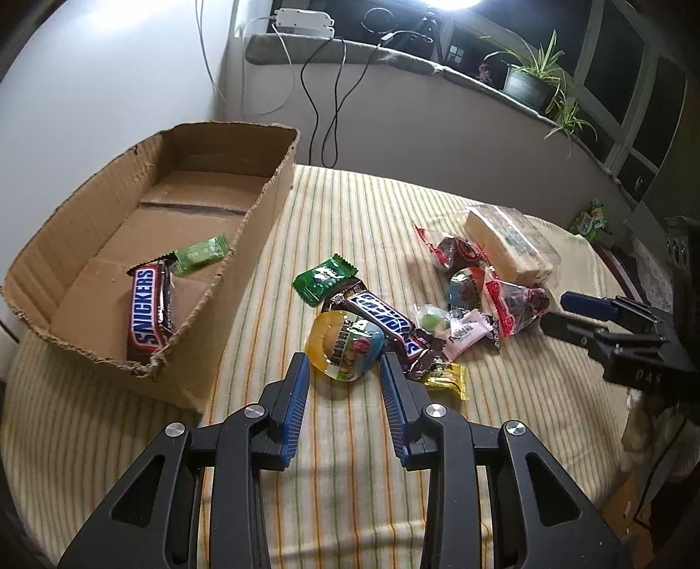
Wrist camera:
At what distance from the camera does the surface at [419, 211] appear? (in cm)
Roughly 28.9 centimetres.
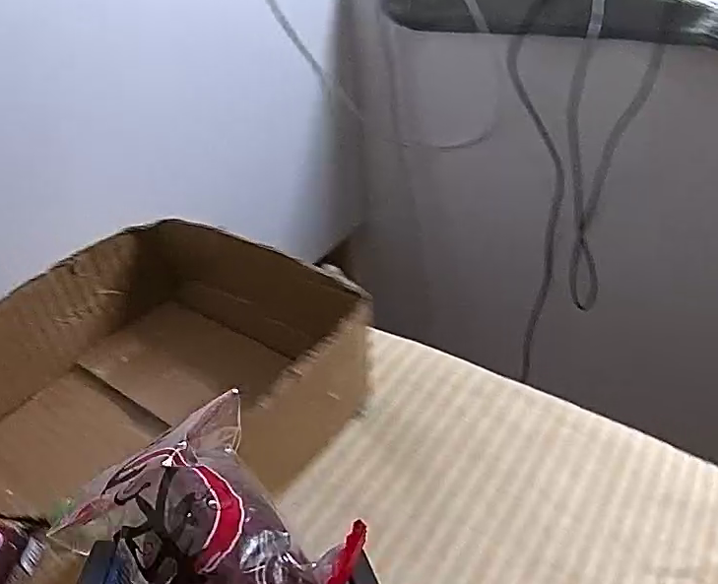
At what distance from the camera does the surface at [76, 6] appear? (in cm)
Roughly 33.8 centimetres.
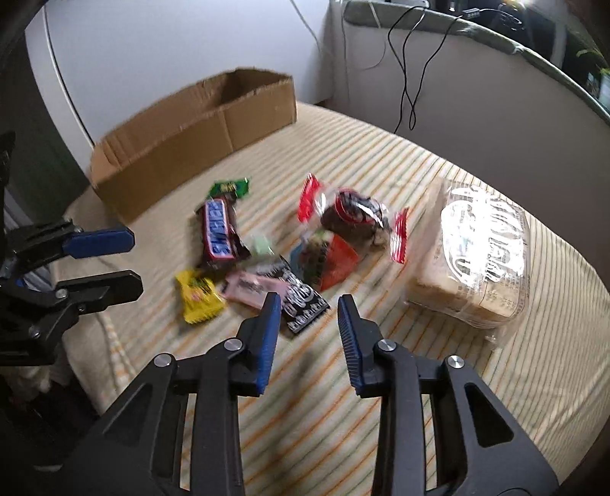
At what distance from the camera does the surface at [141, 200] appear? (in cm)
Roughly 19.4 centimetres.
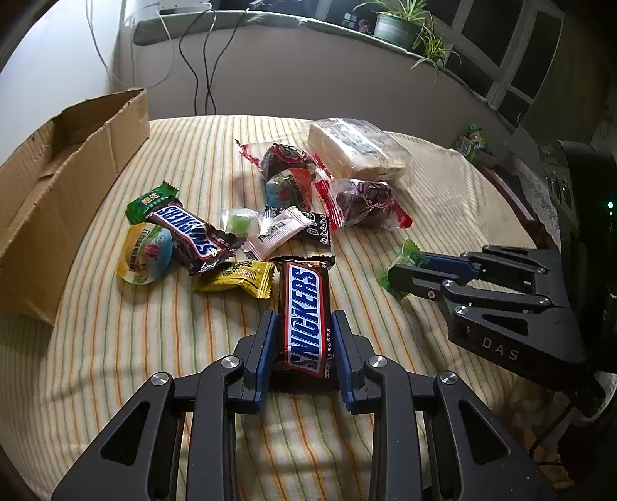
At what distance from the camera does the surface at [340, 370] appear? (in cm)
Roughly 8.3 centimetres.
